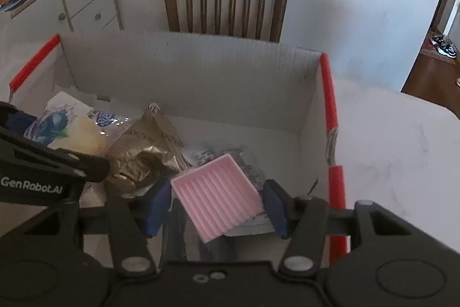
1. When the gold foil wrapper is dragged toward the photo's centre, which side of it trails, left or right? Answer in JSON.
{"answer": "left"}
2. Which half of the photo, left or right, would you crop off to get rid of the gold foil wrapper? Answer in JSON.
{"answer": "left"}
